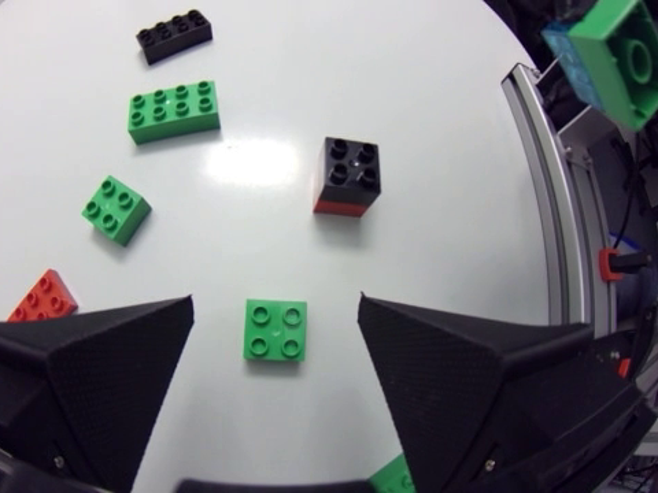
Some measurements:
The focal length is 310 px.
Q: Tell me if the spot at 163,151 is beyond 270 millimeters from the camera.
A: No.
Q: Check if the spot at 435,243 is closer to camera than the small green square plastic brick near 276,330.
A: No.
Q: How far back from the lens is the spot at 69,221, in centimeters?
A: 15.6 centimeters.
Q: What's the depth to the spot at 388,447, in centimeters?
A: 16.6 centimeters.
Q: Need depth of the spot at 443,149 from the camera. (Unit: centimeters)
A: 23.0 centimeters.
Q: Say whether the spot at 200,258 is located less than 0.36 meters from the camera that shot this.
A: Yes.
